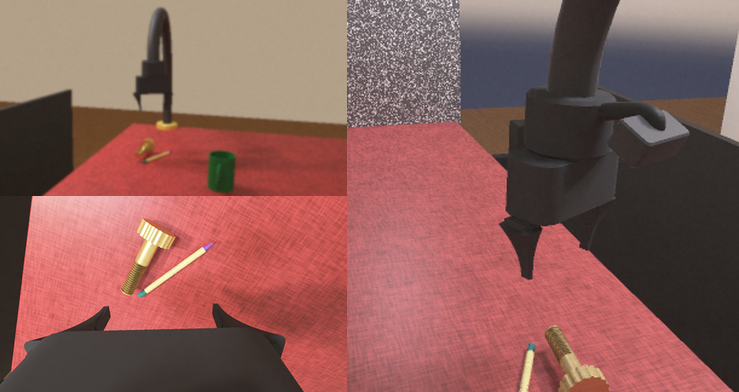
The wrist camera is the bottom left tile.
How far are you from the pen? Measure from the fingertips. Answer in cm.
14.8 cm.
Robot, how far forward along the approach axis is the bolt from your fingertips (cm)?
12.0 cm.
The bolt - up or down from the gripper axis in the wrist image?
Up.
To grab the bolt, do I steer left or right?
Left.
